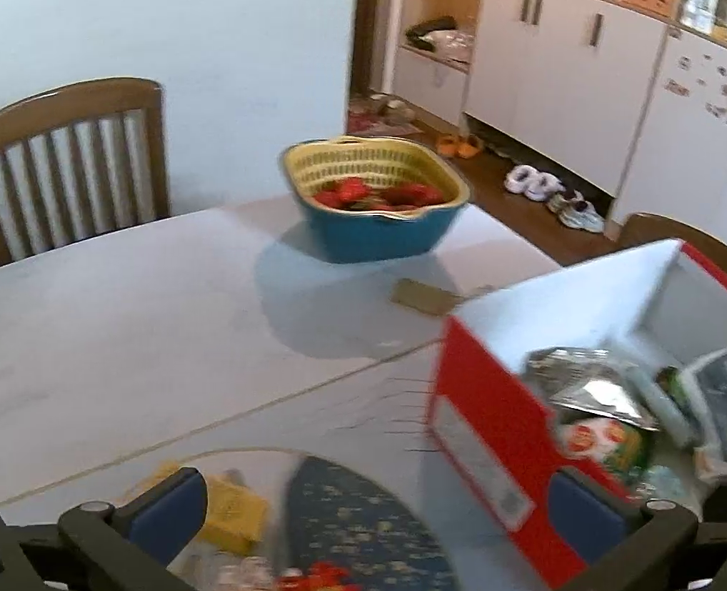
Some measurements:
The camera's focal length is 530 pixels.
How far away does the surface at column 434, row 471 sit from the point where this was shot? It's 35.4 cm away.
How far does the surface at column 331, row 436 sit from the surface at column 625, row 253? approx 27.6 cm
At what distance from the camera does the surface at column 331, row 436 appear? Close to 37.2 cm.
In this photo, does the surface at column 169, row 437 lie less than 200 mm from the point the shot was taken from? nope
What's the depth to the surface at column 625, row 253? 40.5 cm.
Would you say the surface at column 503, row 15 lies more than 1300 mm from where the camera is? yep
